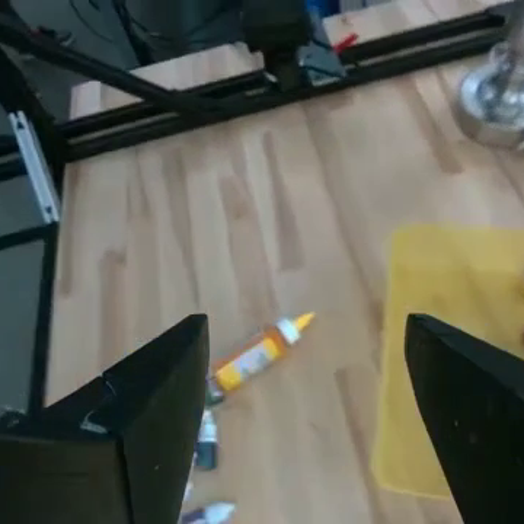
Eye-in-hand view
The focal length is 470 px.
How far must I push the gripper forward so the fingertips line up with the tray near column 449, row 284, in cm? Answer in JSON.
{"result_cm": 37.5}
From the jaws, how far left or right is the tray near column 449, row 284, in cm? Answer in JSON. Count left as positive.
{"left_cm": -18.1}
